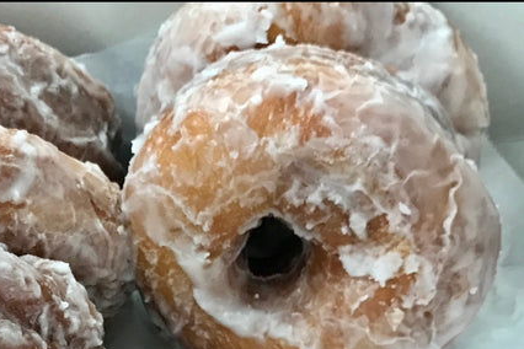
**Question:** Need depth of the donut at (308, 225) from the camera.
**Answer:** 347 mm

